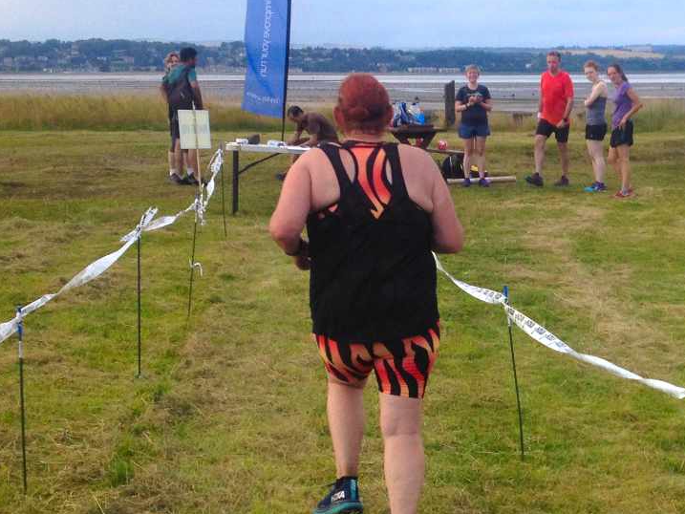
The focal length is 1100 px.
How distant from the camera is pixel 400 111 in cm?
1495

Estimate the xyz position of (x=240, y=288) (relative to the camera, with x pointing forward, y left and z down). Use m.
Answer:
(9.24, 0.85, 0.26)

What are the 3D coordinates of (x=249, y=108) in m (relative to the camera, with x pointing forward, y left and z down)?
(13.76, 1.14, -1.84)

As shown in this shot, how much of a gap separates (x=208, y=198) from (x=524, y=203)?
4.29 meters

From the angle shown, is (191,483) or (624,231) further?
(624,231)

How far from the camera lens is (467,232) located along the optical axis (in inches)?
459

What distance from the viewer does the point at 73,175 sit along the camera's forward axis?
17276 millimetres

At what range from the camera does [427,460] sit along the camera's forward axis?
5272mm

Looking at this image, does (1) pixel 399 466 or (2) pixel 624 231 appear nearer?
(1) pixel 399 466

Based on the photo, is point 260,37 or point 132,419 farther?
point 260,37

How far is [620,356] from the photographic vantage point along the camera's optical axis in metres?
7.00

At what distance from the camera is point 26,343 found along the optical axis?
737cm

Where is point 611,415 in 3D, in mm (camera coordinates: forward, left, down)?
(5889, -1452, 853)

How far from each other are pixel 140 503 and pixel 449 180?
11.8 m

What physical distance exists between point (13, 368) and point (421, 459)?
361cm

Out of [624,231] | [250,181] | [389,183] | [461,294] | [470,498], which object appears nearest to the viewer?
[389,183]

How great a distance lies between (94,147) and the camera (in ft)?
71.1

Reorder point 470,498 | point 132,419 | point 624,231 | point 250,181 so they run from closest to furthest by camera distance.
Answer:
1. point 470,498
2. point 132,419
3. point 624,231
4. point 250,181

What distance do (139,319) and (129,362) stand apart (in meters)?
0.72

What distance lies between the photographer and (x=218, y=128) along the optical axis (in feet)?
87.8

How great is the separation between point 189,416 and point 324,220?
2372 millimetres

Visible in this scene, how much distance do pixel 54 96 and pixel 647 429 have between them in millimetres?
28963

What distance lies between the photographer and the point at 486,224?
12205 millimetres
